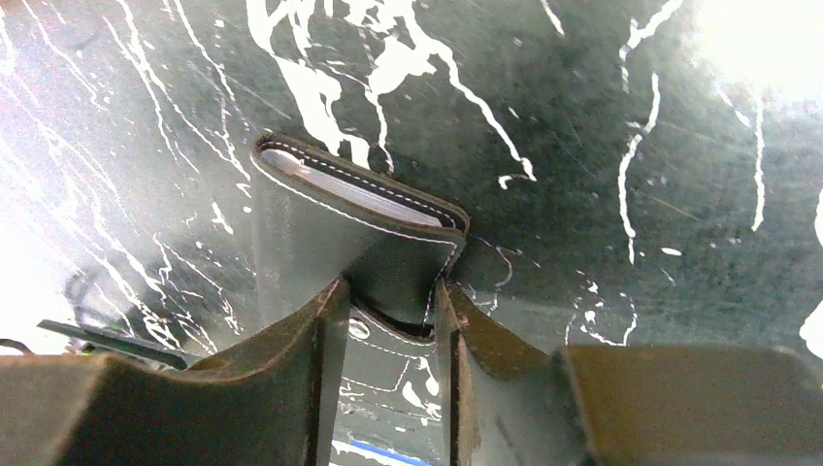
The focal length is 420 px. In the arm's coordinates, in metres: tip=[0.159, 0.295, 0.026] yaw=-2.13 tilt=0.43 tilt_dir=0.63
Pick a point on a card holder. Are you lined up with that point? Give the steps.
Card holder: pixel (349, 225)
Spot straight below the gripper: (390, 287)
Offset right in the image: about -0.013 m
Offset up in the image: about 0.023 m
Image right, in the arm's axes = (cos(yaw), sin(yaw)) = (cos(-2.13), sin(-2.13)) = (-0.531, -0.848)
Image up, in the arm's axes = (-sin(yaw), cos(yaw)) = (0.848, -0.531)
Move = offset right * image right + offset up * image up = -0.013 * (-0.531, -0.848) + 0.023 * (0.848, -0.531) = (0.026, -0.001) m
Target = tip + move = (0.159, 0.295) + (0.026, -0.001) = (0.185, 0.294) m
Length of the move = sqrt(0.026^2 + (-0.001)^2) = 0.026 m
Lined up (within 0.02 m)? 0.026 >= 0.02, so no
